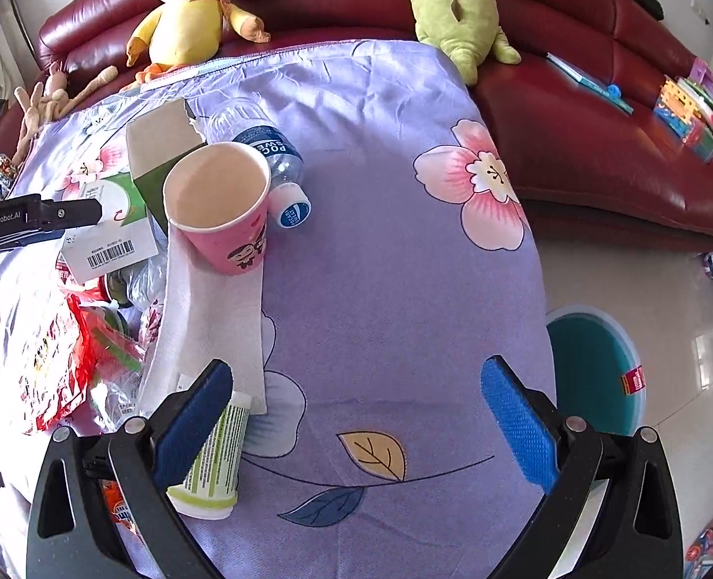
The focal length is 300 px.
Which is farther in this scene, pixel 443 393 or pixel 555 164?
pixel 555 164

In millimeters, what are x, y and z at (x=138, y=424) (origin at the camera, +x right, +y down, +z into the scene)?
(-60, 38, 62)

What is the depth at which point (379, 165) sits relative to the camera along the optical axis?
276 millimetres

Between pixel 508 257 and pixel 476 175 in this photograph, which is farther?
pixel 476 175

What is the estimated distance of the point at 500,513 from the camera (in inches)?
6.17

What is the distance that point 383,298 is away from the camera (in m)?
0.223

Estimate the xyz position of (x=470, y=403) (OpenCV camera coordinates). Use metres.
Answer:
(0.078, 0.079, 0.189)

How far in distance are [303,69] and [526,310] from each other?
425mm

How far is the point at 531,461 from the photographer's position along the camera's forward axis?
0.065 metres

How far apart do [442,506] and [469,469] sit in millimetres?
32

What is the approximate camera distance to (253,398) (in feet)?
0.631

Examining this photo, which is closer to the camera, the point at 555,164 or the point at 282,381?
the point at 282,381

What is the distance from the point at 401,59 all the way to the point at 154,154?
14.00 inches

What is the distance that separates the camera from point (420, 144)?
278mm

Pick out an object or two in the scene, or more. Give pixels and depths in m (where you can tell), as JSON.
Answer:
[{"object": "pink paper cup", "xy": [223, 210], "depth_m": 0.178}, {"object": "white tissue", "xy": [213, 313], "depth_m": 0.219}, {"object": "teal bin", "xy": [592, 368], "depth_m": 0.327}, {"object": "white-and-green tube", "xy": [218, 457], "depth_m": 0.141}, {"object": "plastic bottle", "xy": [272, 160]}]

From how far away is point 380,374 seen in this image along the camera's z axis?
7.89 inches

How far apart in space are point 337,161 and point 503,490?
320 millimetres

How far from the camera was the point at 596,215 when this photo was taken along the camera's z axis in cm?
54.8
